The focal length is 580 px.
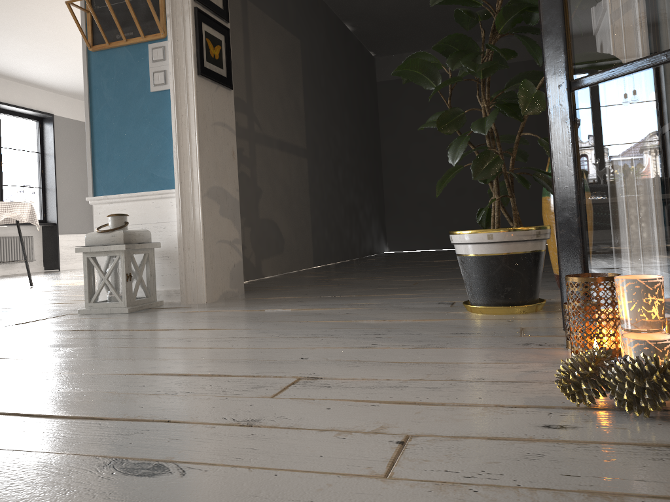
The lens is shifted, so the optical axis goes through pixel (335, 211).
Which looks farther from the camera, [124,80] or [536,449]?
[124,80]

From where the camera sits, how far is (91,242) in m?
2.80

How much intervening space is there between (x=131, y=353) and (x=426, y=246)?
7222mm

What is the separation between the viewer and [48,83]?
9250 mm

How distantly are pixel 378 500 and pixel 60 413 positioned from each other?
28.0 inches

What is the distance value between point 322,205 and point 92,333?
407 centimetres

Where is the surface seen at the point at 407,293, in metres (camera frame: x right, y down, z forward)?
(0.35, 0.40, 2.81)

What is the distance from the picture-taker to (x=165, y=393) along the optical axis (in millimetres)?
1195

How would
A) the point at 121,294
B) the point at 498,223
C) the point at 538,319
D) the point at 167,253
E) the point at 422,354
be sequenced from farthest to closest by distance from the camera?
the point at 167,253 > the point at 121,294 > the point at 498,223 > the point at 538,319 > the point at 422,354

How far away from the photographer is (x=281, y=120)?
5.17 m

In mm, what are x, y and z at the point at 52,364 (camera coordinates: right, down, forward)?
(-774, 419, 1584)

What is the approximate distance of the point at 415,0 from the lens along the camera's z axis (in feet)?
22.3

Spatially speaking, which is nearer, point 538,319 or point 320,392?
point 320,392

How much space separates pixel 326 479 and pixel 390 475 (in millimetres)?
81

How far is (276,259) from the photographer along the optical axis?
486 centimetres

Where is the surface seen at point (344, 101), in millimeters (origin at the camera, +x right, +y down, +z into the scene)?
(117, -1357, 7144)

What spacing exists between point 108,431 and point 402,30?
24.5ft

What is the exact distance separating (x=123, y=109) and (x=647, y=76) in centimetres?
261

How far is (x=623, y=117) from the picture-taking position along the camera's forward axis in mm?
1388

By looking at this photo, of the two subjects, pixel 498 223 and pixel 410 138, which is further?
pixel 410 138

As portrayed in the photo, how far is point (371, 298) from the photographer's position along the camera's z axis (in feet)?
8.89

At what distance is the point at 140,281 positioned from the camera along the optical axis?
2834mm

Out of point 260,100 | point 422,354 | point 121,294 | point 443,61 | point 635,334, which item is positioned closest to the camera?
point 635,334
